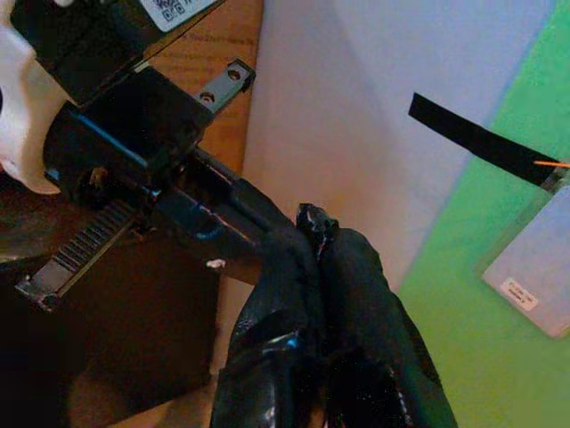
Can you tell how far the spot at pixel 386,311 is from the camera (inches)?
2.6 in
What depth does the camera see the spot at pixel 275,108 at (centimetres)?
46.9 cm
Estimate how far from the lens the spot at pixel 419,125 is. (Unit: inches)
11.5 in
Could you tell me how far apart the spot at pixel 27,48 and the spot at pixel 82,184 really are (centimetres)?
4.9 cm
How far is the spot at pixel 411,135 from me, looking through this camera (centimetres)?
29.9 cm
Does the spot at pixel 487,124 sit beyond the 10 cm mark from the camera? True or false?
true
